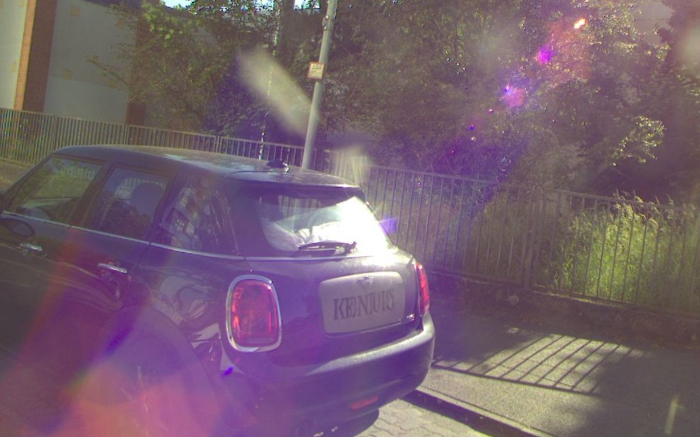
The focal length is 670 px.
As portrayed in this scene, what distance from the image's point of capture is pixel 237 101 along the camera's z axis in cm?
1488

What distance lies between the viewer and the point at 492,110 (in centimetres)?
990

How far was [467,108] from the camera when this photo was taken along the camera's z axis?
31.7 ft

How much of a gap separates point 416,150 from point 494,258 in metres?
3.25

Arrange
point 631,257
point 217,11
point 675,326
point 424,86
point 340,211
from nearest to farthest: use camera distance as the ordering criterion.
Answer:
point 340,211 < point 675,326 < point 631,257 < point 424,86 < point 217,11

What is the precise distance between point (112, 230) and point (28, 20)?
15.9 meters

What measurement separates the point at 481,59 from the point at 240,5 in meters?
6.10

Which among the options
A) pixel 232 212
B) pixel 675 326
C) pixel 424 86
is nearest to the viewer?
pixel 232 212

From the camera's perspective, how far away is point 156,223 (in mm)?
3502

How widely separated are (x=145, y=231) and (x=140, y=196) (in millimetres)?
191

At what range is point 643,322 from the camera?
6.37 metres

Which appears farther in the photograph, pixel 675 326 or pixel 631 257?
pixel 631 257

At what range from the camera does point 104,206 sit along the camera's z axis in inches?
153

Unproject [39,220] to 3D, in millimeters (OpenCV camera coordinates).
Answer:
(-1790, 3, 4148)

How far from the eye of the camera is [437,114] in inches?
398

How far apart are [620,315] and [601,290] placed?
521 millimetres

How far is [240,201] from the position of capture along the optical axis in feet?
11.2

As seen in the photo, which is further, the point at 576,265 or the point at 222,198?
the point at 576,265

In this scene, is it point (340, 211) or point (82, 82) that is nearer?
point (340, 211)

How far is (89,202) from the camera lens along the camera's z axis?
3.82 meters

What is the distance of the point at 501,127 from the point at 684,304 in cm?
356

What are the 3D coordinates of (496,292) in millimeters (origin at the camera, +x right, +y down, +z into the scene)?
(1562, 746, 6986)

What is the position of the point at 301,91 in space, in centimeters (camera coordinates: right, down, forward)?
(-110, -289, 1589)
